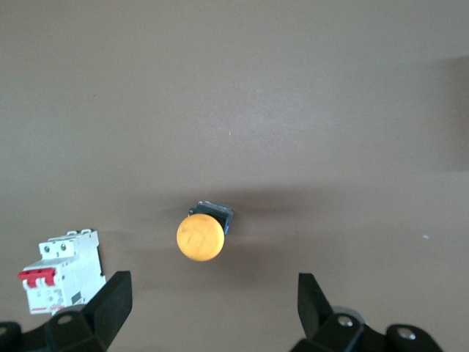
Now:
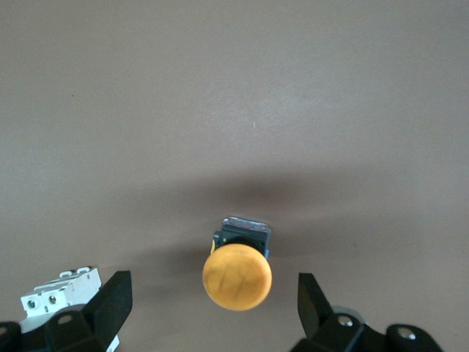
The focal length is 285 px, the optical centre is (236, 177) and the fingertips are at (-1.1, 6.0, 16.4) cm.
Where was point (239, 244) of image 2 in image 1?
[204, 214]
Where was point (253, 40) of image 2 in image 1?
[236, 70]
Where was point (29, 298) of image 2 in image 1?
[45, 245]
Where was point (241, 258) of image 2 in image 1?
[204, 223]
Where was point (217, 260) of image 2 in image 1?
[188, 223]
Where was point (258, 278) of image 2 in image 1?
[214, 238]
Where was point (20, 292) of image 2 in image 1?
[39, 239]
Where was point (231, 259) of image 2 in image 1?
[197, 223]
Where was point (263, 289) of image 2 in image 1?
[217, 246]
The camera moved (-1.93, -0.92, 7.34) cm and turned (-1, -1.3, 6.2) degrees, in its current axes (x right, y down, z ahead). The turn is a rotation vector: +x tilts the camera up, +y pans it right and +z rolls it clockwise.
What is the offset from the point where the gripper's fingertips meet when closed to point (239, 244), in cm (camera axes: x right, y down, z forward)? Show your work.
Same point in image 1: (204, 214)
Lens distortion: small
Without the rotation = (204, 214) rotated by (1, 1.3, -6.2) degrees = (214, 212)
Shift in y = 212 − 244 = -32 px
Pixels from centre = 212 − 177 = 35 px
Depth = (focal length × move down − pixels from centre × move ahead) / shift = (285 × (-0.92) − 35 × 7.34) / (-32) = (-262.2 − 256.9) / (-32) = -519.1 / (-32) = 16.2 cm
Right of the camera = (x − centre x) × depth / focal length = (239 − 236) × 16.2 / 285 = 0.2 cm
Down from the camera = (y − centre y) × depth / focal length = (244 − 177) × 16.2 / 285 = 3.8 cm
From the fingertips = (right, down, depth) − fingertips = (0.2, 3.8, 16.2) − (-1.1, 6.0, 16.4) = (1.3, -2.2, -0.2) cm
Is that point where the fingertips would close? no
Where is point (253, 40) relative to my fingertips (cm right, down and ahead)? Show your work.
Same point in image 1: (236, 70)
Lens distortion: small
Without the rotation = (236, 70) rotated by (1, 1.3, -6.2) degrees = (231, 65)
Shift in y = 65 − 40 = 25 px
Pixels from centre = 65 − 177 = -112 px
Depth = (focal length × move down − pixels from centre × move ahead) / shift = (285 × (-0.92) − (-112) × 7.34) / 25 = (-262.2 − (-822.08)) / 25 = 559.88 / 25 = 22.4 cm
Right of the camera = (x − centre x) × depth / focal length = (253 − 236) × 22.4 / 285 = 1.3 cm
Down from the camera = (y − centre y) × depth / focal length = (40 − 177) × 22.4 / 285 = -10.8 cm
From the fingertips = (right, down, depth) − fingertips = (1.3, -10.8, 22.4) − (-1.1, 6.0, 16.4) = (2.4, -16.8, 6.0) cm
Is that point where the fingertips would close? no
